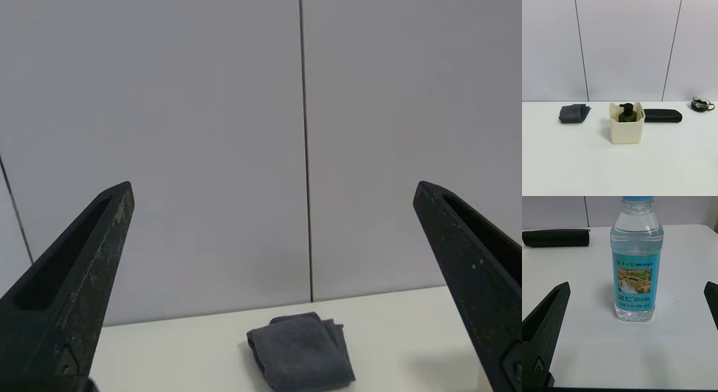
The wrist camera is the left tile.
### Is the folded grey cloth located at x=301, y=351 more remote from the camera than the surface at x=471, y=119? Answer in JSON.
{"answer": false}

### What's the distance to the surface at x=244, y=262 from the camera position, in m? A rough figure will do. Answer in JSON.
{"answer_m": 0.58}

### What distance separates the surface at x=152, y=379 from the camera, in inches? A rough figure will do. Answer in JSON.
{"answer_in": 19}

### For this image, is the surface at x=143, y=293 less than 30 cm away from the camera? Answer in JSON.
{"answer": false}

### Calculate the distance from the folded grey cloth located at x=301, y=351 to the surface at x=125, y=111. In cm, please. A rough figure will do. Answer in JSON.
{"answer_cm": 37}

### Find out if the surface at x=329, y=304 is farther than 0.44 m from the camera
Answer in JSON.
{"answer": true}

